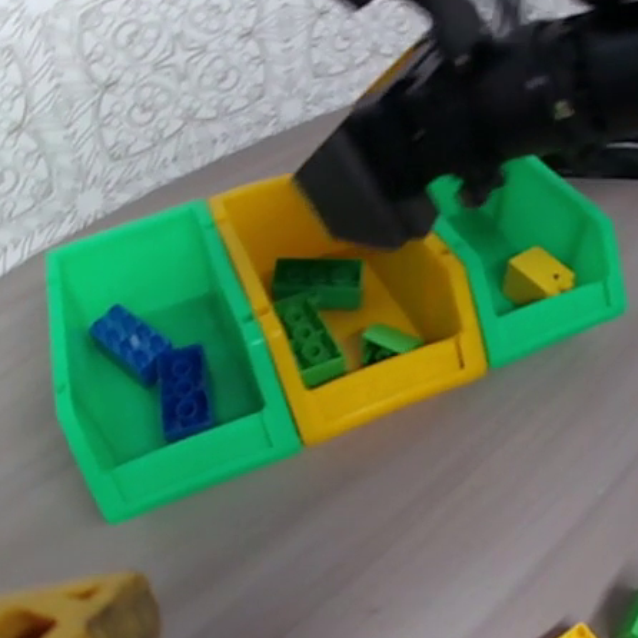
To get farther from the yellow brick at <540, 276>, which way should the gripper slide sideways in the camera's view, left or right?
left
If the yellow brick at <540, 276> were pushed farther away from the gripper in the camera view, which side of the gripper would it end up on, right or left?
right
